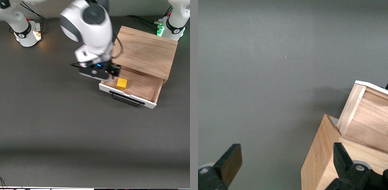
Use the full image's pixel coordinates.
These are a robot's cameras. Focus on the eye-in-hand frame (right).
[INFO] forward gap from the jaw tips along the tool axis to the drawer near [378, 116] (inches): 12
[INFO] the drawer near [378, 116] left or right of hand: right
